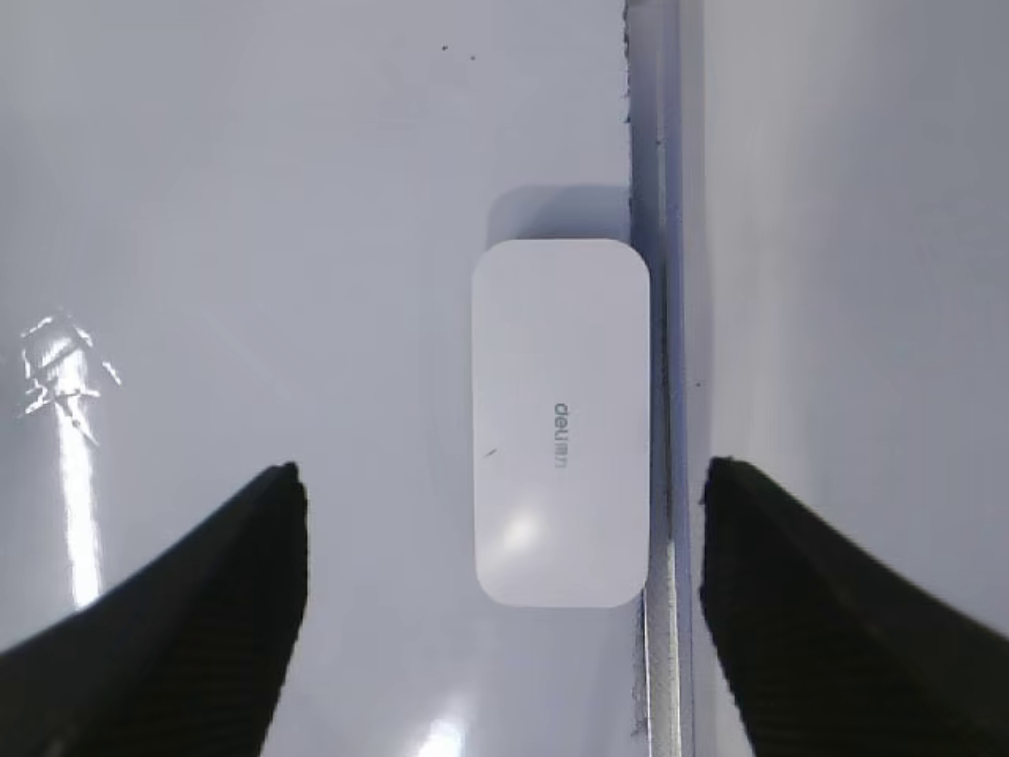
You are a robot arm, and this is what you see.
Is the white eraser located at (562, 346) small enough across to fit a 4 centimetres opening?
no
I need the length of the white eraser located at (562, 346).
13.6 centimetres
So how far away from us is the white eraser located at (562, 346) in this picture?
28.0 centimetres
